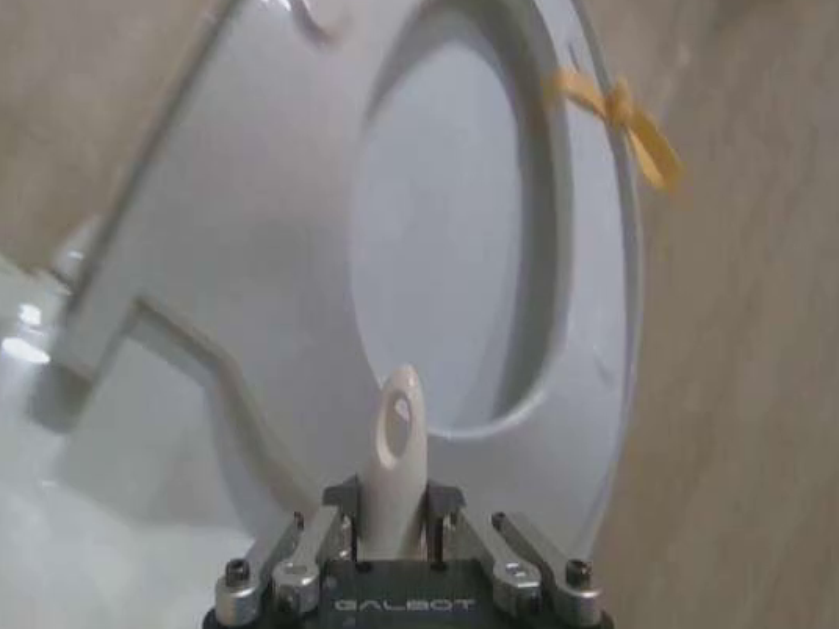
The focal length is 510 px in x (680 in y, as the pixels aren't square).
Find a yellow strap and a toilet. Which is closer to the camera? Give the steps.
Yellow strap: at (658, 160), depth ≈ 49.9 cm
Toilet: at (467, 202), depth ≈ 43.9 cm
Comparison: 43.9 < 49.9
Closer to the camera: toilet
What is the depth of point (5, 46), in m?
0.494
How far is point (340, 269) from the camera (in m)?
0.294
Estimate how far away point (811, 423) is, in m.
0.568
